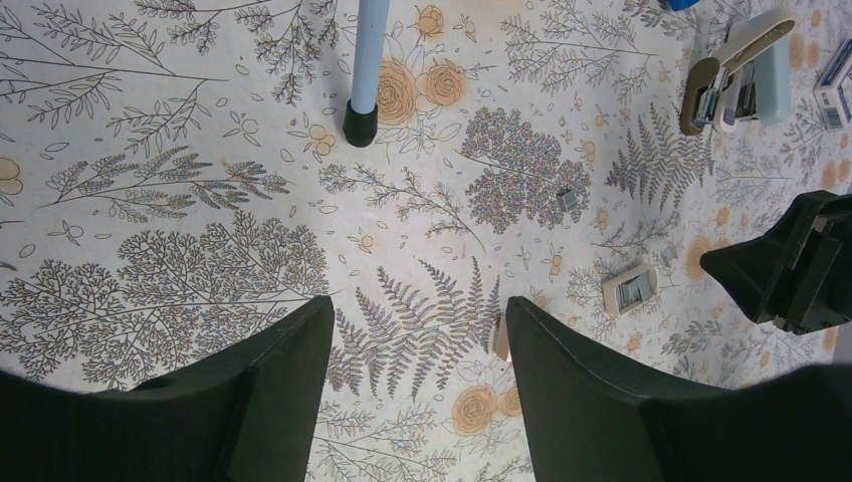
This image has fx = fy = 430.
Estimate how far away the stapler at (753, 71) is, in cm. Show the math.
Physical size ≈ 8.2 cm
Edges: (691, 68), (788, 74)
Apparent size = sqrt((788 - 691)^2 + (74 - 68)^2) = 97 px
Distance from the camera = focal length * physical size / apparent size = 430 * 8.2 / 97 = 36.4 cm
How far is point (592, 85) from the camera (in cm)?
34.5
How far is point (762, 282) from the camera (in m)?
0.32
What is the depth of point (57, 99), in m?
0.20
